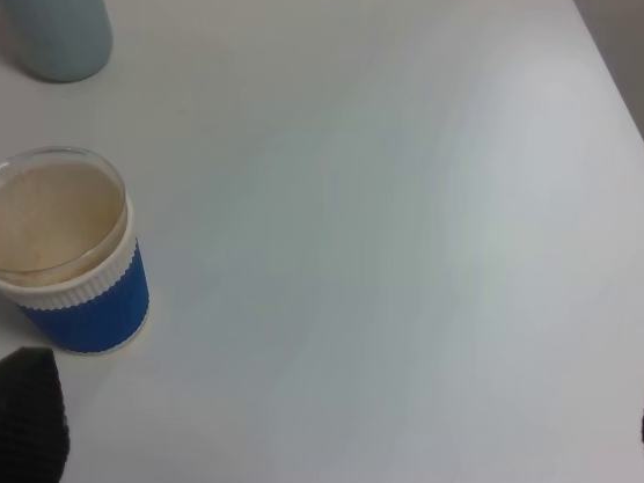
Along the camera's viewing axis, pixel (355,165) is 0.472 metres out.
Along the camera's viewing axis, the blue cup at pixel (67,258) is 0.318 metres out.
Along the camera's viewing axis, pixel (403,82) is 0.528 metres out.
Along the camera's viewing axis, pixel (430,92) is 0.523 metres out.
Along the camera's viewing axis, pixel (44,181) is 0.341 metres out.
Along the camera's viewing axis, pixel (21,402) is 0.104 metres out.
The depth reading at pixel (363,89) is 0.521 metres.
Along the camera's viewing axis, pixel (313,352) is 0.383 metres out.
